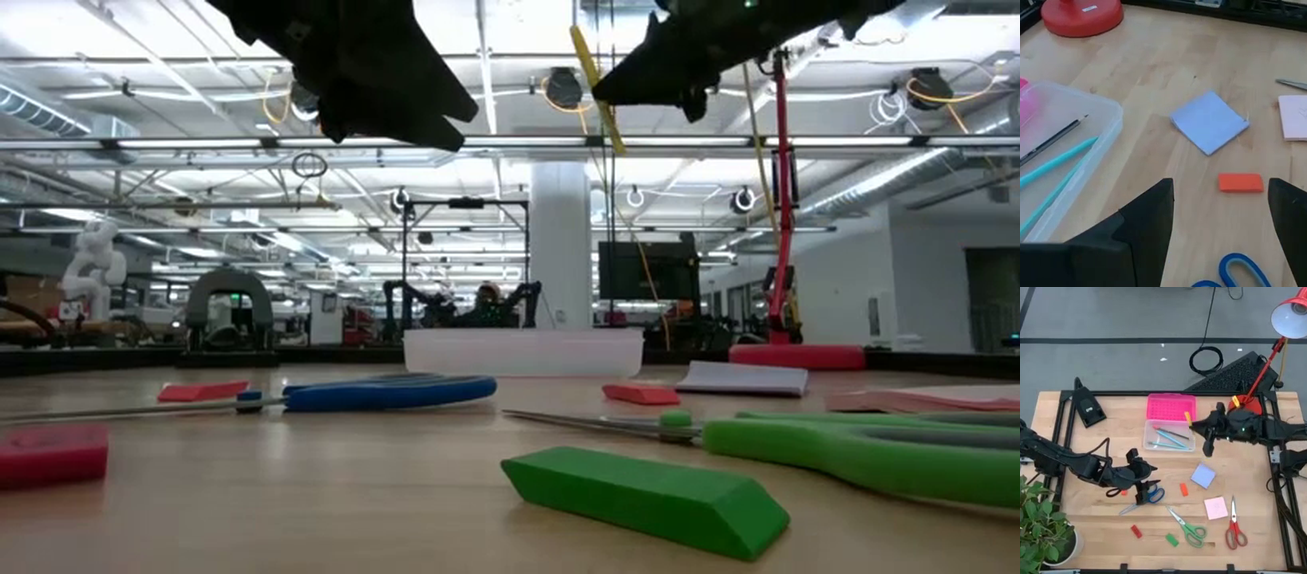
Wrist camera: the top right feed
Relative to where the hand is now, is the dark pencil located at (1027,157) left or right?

left

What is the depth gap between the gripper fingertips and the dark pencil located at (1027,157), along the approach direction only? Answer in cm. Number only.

17.2

